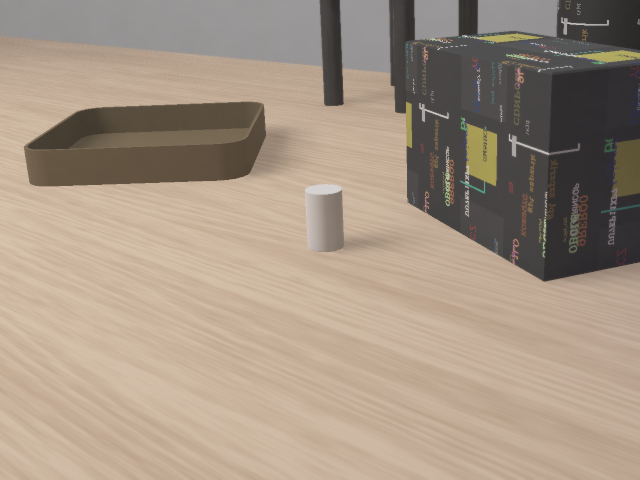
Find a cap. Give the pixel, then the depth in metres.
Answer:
(324, 217), 0.401 metres

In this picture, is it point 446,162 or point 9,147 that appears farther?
point 9,147

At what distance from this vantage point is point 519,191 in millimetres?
367

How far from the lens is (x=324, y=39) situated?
723 millimetres

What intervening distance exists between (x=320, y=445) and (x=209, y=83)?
0.671 m

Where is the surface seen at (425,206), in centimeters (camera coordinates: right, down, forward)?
(5.4, -1.7, 45.2)

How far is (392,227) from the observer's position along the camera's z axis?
17.14 inches

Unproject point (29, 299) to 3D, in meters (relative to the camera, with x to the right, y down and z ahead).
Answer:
(-0.121, 0.025, 0.369)

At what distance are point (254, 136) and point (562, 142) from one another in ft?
0.884

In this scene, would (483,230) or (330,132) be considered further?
(330,132)

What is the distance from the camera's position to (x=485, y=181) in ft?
1.284

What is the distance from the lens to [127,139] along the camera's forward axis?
0.639m

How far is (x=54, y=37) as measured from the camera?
3.116 m

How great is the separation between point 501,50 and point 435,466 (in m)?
0.218

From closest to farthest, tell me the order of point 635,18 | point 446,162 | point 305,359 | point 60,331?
point 305,359 < point 60,331 < point 446,162 < point 635,18

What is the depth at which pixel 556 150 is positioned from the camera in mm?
343

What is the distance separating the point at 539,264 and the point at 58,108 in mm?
550

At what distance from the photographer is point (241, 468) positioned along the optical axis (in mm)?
246
